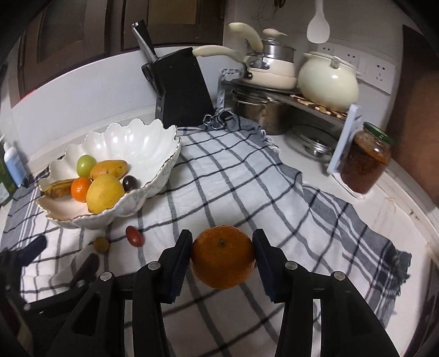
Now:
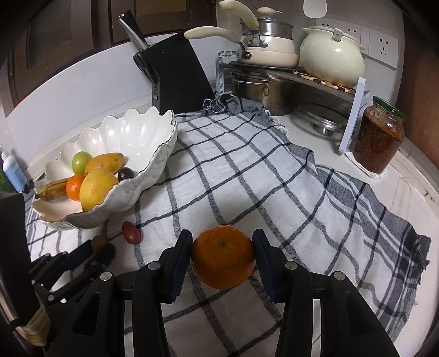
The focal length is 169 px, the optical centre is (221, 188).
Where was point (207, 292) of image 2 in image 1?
[201, 291]
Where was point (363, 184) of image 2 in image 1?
[346, 204]
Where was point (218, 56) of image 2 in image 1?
[221, 73]
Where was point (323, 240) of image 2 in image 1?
[305, 252]
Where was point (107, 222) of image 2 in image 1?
[111, 225]
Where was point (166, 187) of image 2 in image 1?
[167, 197]
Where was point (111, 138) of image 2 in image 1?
[115, 145]
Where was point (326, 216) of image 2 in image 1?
[308, 231]
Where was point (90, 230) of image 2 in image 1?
[94, 231]
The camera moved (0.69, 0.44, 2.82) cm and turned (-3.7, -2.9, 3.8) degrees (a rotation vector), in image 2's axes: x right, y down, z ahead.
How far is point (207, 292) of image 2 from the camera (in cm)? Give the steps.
Same point in image 1: (201, 291)
Lens distortion: too large to triangulate
Depth ≈ 13.6 cm
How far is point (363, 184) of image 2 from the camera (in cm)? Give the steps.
Same point in image 1: (346, 204)
Lens distortion: too large to triangulate
Depth ≈ 19.3 cm
